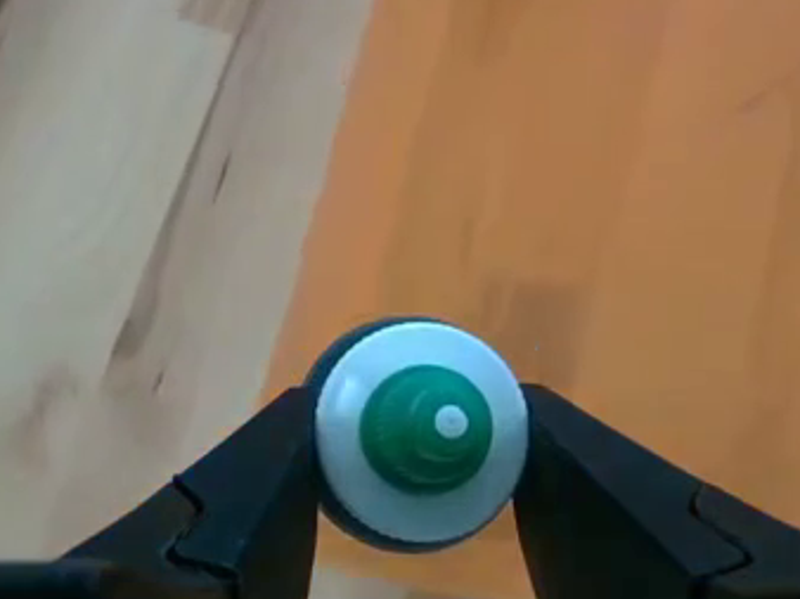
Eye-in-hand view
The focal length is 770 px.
> How far is the green-tipped bottle at (417, 434) from where the fingertips are, in cm?
About 2.5 cm.
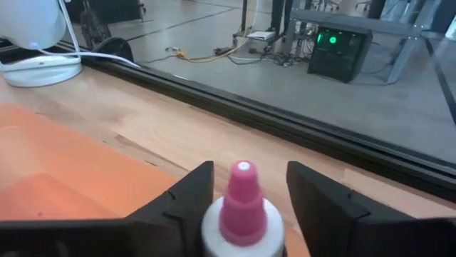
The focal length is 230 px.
> How far is the pink cap at (242, 207) from where the fingertips are, in cm?
About 4.5 cm.
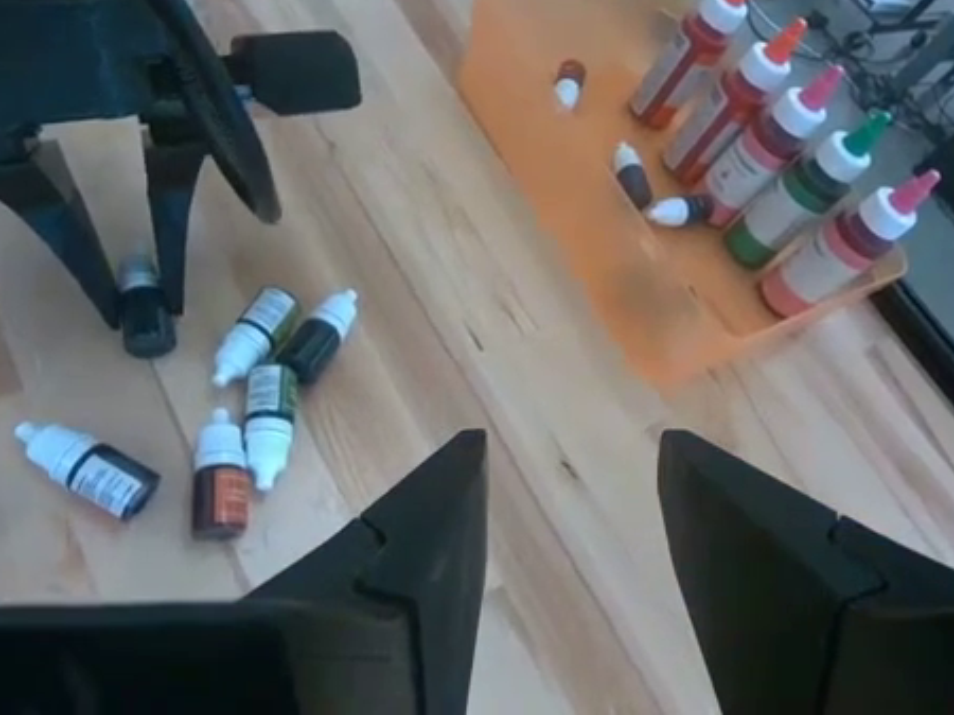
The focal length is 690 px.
> How far is the orange tray at (613, 270) from where the fingertips are, in cm?
About 25.9 cm.
